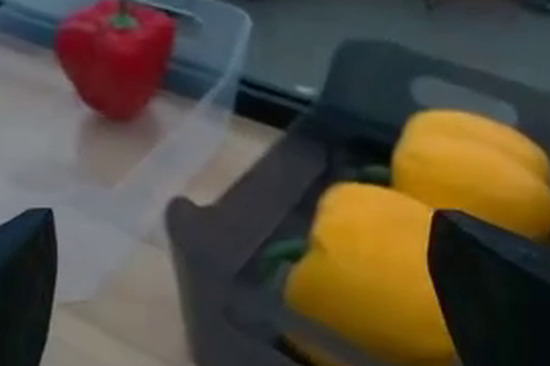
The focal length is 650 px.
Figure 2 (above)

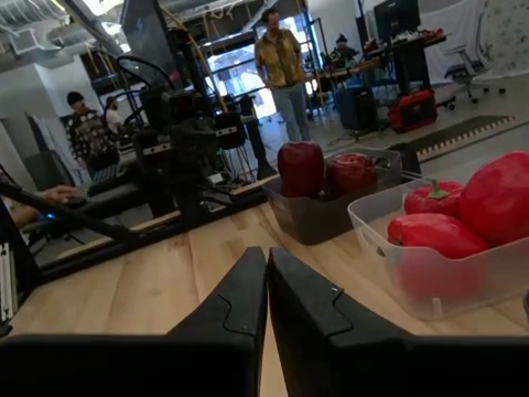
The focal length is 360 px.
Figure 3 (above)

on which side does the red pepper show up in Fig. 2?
left

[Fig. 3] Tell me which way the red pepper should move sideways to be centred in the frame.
left

